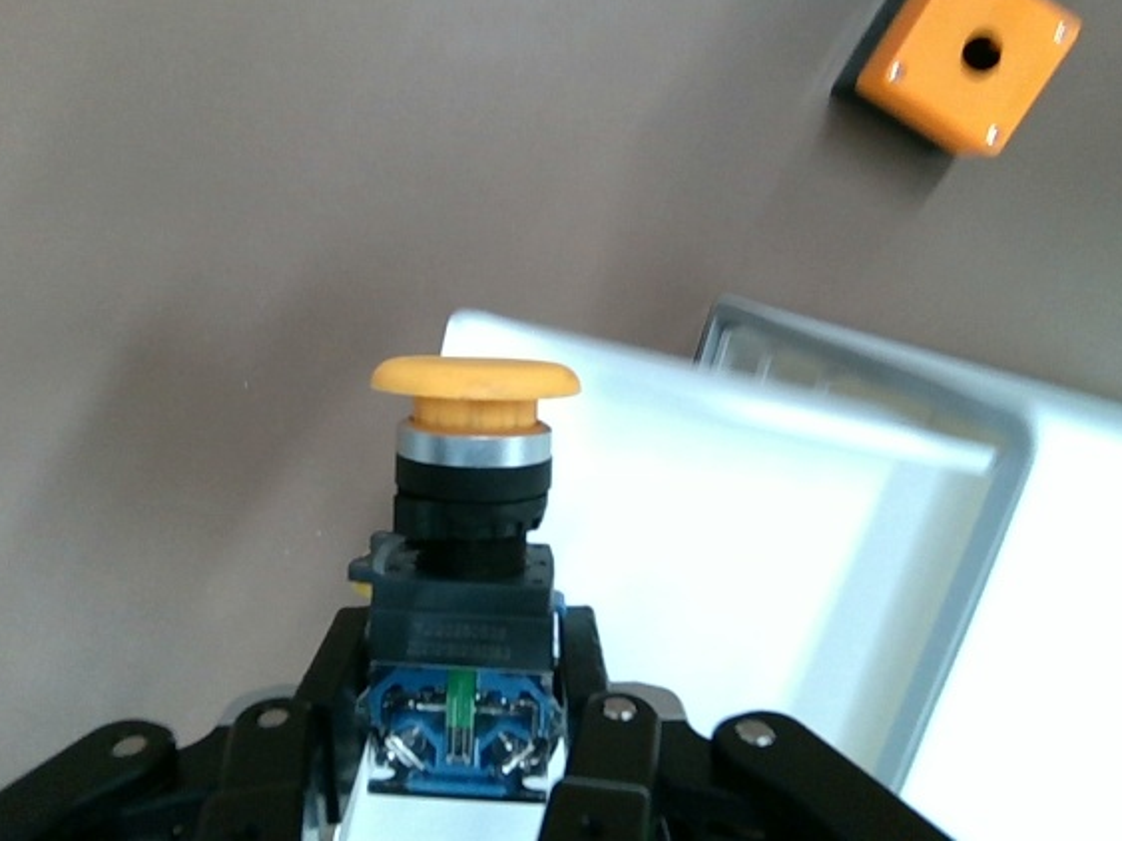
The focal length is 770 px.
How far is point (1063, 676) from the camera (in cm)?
25.1
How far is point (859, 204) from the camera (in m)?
0.47
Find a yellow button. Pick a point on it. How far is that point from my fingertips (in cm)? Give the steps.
Where the fingertips would meet: at (463, 646), depth: about 16.4 cm
Yellow button: at (973, 44), depth: about 40.0 cm
Forward = object depth - fingertip depth = 40.0 - 16.4 = 23.6 cm
Right of the fingertips: about 25.1 cm
Down from the fingertips: about -22.8 cm
Distance = sqrt(forward^2 + right^2 + down^2) = sqrt(23.6^2 + 25.1^2 + (-22.8)^2) = 41.3 cm
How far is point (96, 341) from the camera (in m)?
0.47
